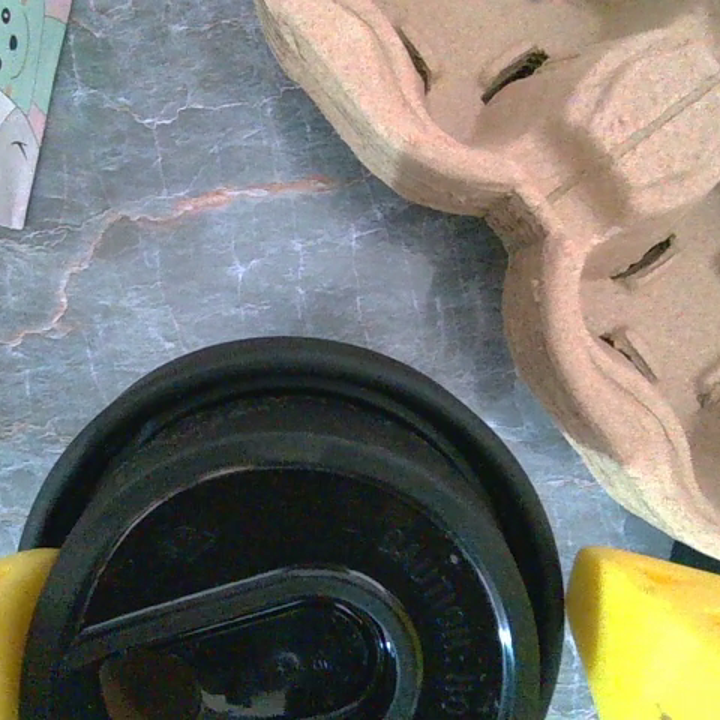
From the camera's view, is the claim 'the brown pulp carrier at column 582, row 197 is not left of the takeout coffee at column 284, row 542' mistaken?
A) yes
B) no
B) no
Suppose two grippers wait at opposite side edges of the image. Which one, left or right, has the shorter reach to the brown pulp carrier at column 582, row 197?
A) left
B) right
B) right
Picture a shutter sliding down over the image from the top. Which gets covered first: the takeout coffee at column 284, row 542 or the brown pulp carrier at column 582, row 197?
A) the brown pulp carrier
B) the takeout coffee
A) the brown pulp carrier
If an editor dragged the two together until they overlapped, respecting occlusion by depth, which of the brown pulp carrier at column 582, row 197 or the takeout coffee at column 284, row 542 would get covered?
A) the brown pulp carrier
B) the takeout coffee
A) the brown pulp carrier
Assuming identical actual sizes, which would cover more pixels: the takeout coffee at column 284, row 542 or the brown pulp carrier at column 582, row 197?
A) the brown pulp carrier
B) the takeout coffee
B) the takeout coffee
